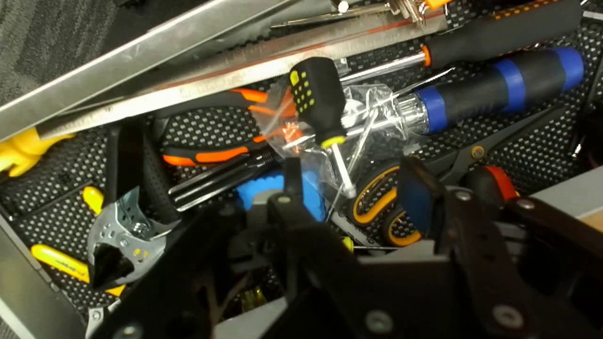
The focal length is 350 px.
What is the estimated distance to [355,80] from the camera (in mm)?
224

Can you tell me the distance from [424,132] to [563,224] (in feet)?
0.433

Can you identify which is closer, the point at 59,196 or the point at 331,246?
the point at 331,246

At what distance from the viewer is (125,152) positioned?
23.0cm

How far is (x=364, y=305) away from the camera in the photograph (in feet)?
0.226

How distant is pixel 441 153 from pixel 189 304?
0.743ft

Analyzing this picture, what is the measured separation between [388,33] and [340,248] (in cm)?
17.2

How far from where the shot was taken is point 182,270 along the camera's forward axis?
86 millimetres

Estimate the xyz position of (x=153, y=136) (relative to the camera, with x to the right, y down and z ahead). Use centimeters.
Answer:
(-10.5, -2.5, 24.4)

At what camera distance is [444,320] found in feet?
0.234

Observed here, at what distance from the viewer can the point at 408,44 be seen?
0.741 ft

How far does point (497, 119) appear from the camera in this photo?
252 mm

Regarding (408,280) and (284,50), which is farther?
(284,50)

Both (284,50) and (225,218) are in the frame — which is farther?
(284,50)

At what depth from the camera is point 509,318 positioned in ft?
0.212

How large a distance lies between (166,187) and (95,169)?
56mm

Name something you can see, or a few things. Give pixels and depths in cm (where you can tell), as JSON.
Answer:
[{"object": "drawer", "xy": [120, 66]}, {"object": "screwdriver", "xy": [330, 124], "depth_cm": 19.6}]

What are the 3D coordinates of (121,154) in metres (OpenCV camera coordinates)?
(-0.119, -0.011, 0.227)
